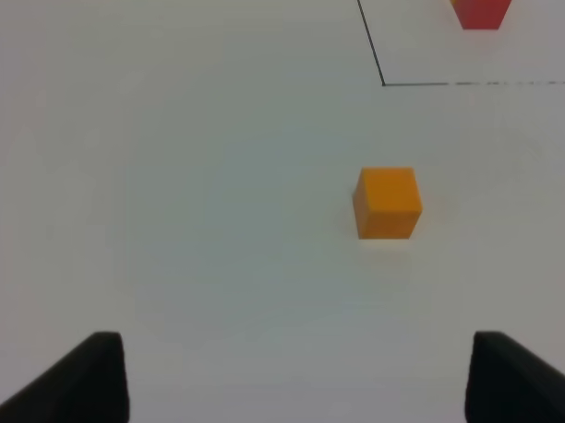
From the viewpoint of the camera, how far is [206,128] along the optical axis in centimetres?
47.4

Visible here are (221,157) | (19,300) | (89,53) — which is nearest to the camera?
(19,300)

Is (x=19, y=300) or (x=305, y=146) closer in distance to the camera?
(x=19, y=300)

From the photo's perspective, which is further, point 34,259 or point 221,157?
point 221,157

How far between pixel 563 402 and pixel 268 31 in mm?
512

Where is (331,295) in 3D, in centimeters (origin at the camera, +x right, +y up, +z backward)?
(3.5, -5.9, -39.3)

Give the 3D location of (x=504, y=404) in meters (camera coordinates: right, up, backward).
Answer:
(0.040, -0.034, -0.100)

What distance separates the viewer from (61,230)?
40.4cm

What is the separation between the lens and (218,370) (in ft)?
1.17

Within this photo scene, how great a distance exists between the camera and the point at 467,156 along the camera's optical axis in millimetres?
481

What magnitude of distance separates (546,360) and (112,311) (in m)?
0.29

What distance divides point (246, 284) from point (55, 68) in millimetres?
270

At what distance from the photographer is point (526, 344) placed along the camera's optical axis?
1.257ft

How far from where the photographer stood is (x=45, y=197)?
0.42 meters

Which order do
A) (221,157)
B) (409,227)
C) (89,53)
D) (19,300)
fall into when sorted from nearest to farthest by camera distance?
(19,300) < (409,227) < (221,157) < (89,53)

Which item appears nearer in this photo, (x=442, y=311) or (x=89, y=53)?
(x=442, y=311)

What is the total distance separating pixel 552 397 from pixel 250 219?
1.115ft

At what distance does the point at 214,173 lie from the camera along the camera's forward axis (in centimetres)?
44.7

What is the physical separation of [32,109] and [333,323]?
0.30m

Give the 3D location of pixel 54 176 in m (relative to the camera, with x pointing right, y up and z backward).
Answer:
(-0.174, 0.027, -0.431)

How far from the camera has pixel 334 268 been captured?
1.330 ft

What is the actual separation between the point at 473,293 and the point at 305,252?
124 mm

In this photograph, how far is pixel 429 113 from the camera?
507 mm
